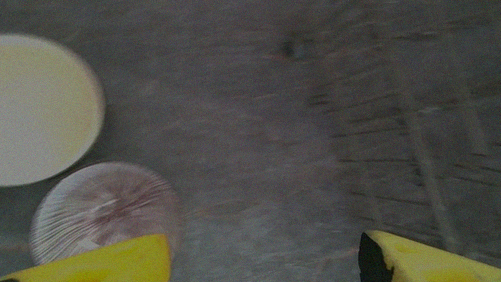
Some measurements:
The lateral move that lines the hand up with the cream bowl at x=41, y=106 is 0.204m to the left.
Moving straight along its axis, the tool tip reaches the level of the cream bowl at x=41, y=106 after 0.201m.
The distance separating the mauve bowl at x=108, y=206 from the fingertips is 0.254m.
